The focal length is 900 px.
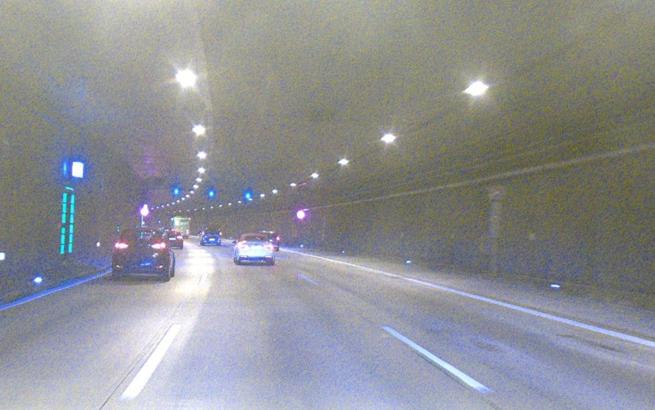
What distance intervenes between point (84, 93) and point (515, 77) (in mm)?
12429

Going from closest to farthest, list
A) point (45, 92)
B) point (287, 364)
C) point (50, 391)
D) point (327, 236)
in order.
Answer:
1. point (50, 391)
2. point (287, 364)
3. point (45, 92)
4. point (327, 236)

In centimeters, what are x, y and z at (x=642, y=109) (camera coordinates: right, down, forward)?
(787, -227, 2296)

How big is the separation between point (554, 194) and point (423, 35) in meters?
13.3

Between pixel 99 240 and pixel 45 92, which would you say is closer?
pixel 45 92

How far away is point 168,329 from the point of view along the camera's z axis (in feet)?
46.5

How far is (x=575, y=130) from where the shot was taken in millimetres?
27054

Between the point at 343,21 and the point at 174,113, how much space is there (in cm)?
1465

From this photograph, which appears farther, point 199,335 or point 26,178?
point 26,178

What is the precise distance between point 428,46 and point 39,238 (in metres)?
15.6

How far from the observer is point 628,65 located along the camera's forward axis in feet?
60.4

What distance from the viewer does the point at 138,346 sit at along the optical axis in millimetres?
11900

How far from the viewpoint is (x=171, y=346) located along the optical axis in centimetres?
1203

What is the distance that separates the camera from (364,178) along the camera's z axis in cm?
5601

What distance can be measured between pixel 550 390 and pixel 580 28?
8.35m

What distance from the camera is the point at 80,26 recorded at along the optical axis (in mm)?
17042

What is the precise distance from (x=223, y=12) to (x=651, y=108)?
38.9 ft

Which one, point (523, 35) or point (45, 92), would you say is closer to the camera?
point (523, 35)

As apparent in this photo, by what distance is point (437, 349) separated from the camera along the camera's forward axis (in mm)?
12266

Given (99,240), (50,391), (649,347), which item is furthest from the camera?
(99,240)

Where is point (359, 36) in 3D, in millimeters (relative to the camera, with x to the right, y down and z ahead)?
(582, -2997, 16950)

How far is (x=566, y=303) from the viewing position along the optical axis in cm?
2091

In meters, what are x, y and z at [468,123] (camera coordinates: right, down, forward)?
(4.41, -2.43, 28.41)
